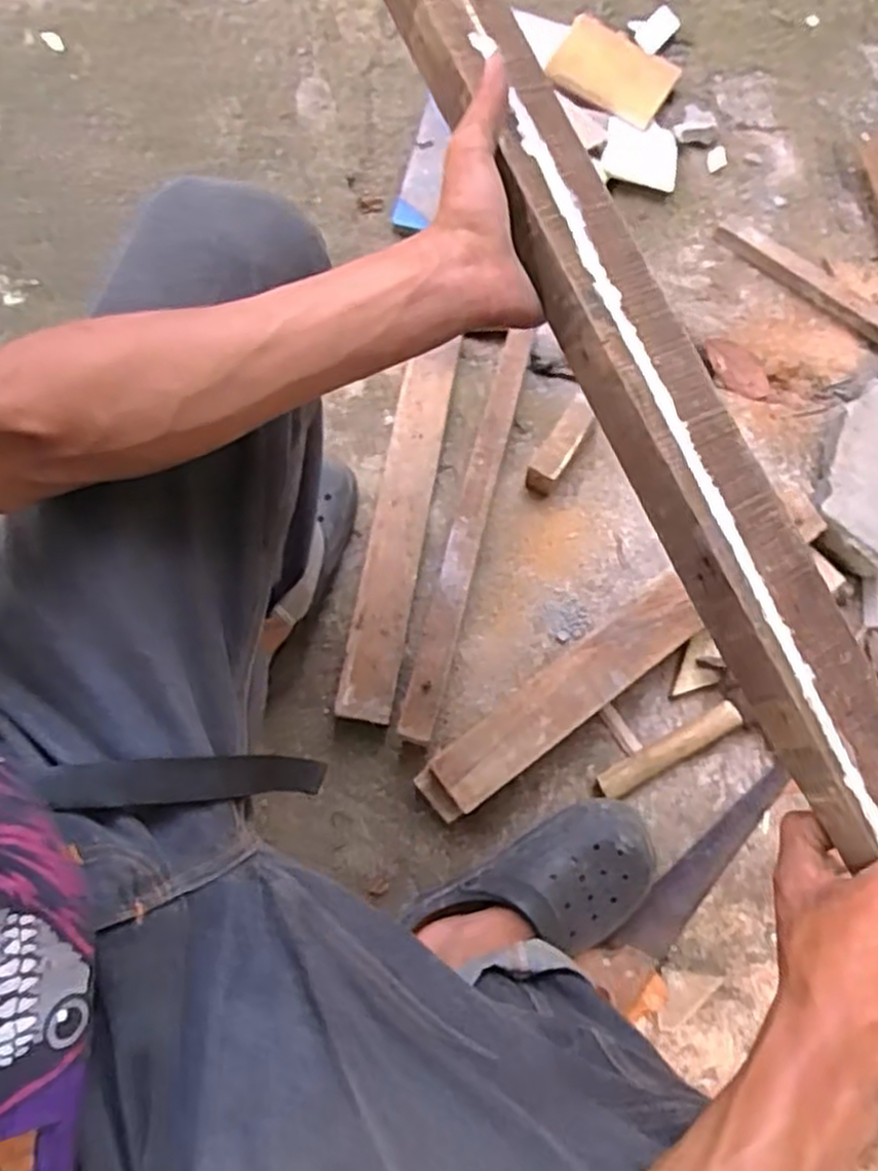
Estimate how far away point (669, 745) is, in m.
0.818
